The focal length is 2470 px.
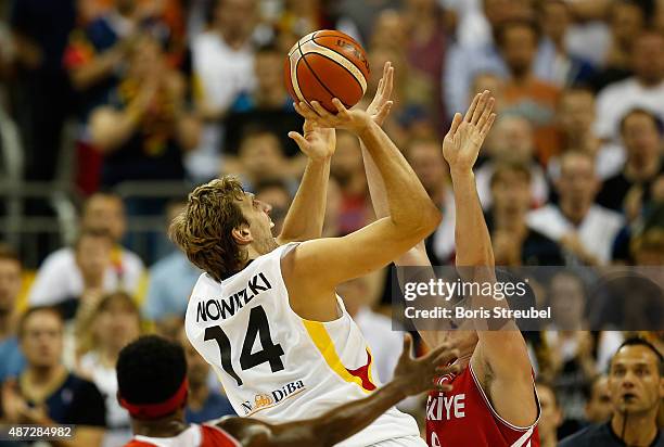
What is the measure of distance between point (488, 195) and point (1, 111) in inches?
293

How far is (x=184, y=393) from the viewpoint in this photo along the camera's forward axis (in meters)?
11.2

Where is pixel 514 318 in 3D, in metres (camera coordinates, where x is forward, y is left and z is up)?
(14.48, -1.07, -0.56)

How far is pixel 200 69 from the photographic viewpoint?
29703 mm

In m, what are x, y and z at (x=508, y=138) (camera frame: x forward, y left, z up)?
(25.66, -1.83, 0.88)

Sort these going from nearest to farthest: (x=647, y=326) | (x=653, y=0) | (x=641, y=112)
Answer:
(x=647, y=326), (x=641, y=112), (x=653, y=0)

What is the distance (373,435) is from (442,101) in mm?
16954

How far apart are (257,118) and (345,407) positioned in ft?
52.6

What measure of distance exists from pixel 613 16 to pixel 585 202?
5.97 meters

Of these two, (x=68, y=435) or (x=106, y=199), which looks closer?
(x=68, y=435)

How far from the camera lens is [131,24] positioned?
30.1m

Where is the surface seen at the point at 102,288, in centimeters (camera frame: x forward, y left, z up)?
(2555, 237, -67)

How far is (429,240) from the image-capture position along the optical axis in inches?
964

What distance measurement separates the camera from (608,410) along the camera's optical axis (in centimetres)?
1689

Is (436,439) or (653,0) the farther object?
(653,0)

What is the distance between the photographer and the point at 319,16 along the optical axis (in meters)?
31.0

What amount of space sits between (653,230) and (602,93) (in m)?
6.61

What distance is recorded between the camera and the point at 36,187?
28.3 m

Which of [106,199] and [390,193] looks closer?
[390,193]

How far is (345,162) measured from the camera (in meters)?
26.2

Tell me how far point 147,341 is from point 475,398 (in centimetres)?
308

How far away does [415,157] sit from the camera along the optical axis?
25047 mm

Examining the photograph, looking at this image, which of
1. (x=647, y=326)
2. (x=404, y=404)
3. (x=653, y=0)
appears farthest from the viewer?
(x=653, y=0)
